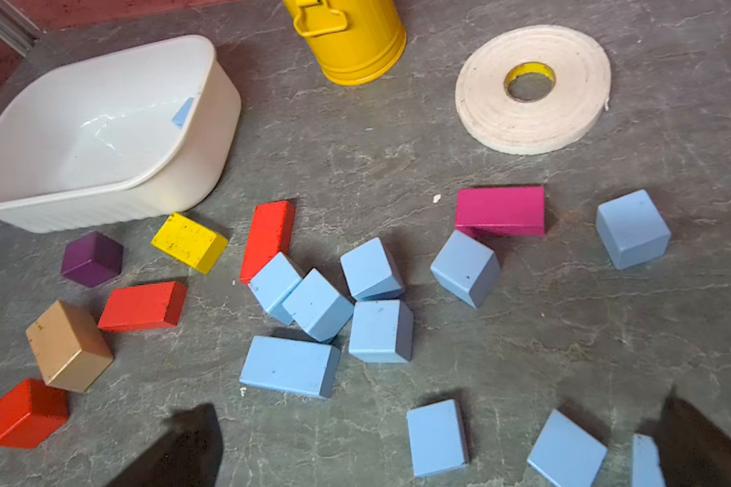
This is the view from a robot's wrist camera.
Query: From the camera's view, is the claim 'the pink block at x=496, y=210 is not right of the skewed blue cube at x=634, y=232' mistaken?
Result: No
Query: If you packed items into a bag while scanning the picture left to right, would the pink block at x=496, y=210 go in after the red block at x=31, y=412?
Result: Yes
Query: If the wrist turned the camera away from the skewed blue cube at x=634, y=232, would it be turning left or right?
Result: Left
